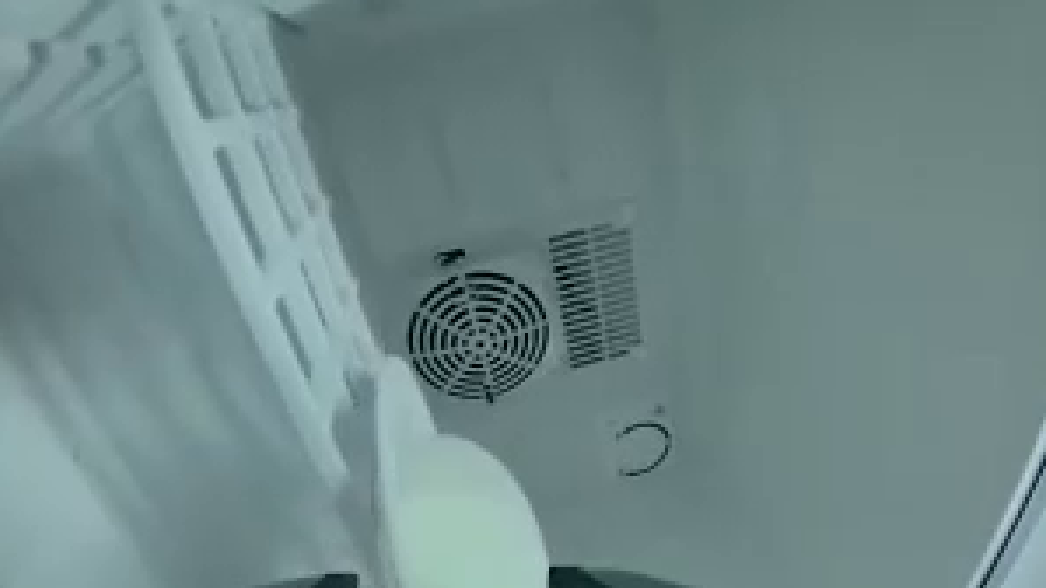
Measured from the camera, the round fan vent is 286 mm away.
The estimated width of the round fan vent is 78 mm.
